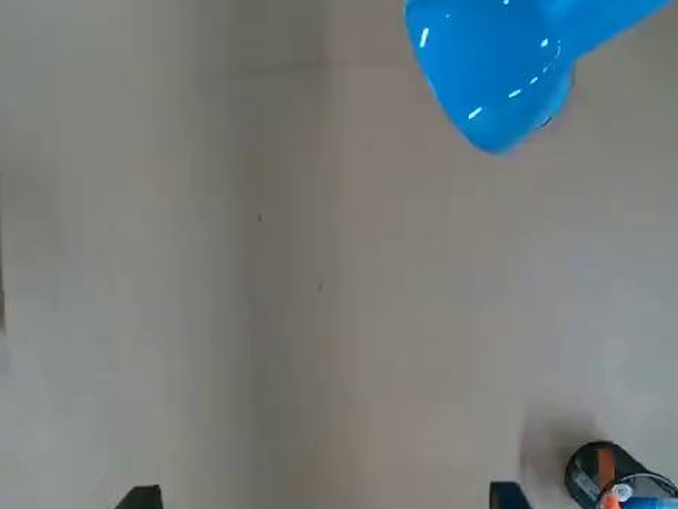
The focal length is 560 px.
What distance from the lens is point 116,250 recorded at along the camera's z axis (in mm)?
628

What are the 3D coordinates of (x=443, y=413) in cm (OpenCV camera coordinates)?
(11.8, 18.0, 61.1)

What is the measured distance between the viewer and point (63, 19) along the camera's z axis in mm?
628

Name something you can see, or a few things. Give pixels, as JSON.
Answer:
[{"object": "mesh pen cup", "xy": [625, 496]}]

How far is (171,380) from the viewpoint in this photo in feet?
2.058

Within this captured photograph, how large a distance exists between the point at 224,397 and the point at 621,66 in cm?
56.6

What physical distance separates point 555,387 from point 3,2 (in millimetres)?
738

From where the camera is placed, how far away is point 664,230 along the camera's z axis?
23.40 inches

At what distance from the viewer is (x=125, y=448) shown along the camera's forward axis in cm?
63.2

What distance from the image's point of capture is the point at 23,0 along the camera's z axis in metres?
0.630

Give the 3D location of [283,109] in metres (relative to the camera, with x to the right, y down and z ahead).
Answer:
(-0.060, -0.156, 0.615)

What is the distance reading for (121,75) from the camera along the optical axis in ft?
2.051

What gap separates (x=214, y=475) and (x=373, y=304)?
26.9cm

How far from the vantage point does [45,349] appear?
2.083ft

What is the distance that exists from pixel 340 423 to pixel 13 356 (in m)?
0.380
